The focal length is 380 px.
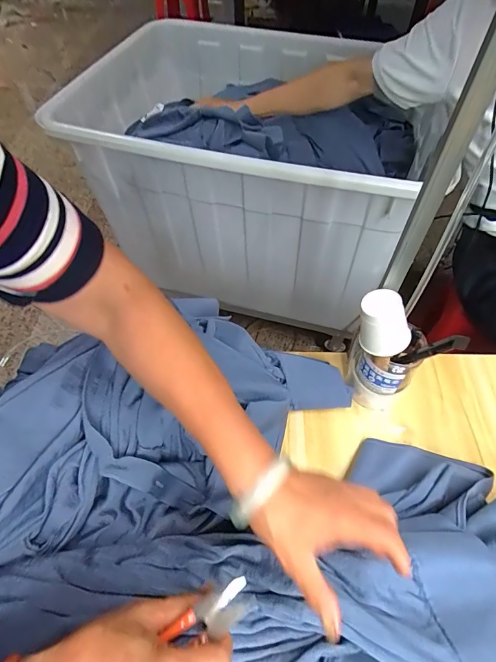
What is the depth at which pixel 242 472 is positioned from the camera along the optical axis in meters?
0.300

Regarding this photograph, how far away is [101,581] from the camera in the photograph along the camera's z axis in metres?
0.334

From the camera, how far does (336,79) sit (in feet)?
2.868

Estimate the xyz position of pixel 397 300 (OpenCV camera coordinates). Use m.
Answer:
(0.170, -0.034, 0.430)

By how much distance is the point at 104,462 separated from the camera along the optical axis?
15.29 inches

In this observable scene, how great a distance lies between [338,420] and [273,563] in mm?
224

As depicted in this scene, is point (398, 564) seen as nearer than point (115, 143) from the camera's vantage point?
Yes

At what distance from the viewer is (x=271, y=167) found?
79.3 cm

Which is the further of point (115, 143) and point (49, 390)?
point (115, 143)

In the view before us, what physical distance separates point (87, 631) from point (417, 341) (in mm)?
435

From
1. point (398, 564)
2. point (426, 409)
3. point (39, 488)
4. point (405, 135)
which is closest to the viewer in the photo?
point (398, 564)

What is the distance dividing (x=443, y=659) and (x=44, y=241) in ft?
1.492

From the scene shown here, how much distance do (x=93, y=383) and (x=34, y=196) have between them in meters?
0.214

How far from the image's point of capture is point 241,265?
111.9 centimetres

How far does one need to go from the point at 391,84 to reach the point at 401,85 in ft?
0.087

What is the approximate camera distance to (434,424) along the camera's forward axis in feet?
1.733

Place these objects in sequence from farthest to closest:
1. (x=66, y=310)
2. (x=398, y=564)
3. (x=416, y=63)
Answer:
(x=416, y=63) → (x=66, y=310) → (x=398, y=564)

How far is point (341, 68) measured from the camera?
2.790ft

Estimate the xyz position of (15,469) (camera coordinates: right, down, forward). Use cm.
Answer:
(-22.1, 13.2, 36.2)

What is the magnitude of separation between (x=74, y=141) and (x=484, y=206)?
92.8 centimetres

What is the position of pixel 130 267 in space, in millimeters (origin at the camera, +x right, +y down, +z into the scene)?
(-103, -55, 340)

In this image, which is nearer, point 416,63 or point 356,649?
point 356,649

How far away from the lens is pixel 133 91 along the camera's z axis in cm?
120.2
